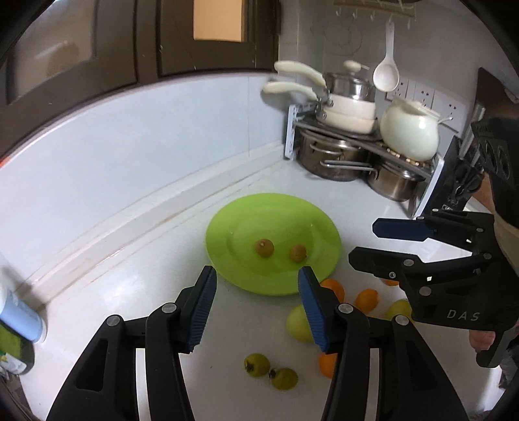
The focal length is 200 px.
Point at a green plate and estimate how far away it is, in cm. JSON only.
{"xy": [282, 210], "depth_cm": 38.0}
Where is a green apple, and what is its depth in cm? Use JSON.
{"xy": [297, 322], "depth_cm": 19.3}
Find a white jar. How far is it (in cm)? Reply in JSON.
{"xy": [409, 136], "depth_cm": 29.6}
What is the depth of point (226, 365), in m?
0.185
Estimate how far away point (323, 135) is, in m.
0.423
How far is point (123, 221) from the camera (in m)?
0.297
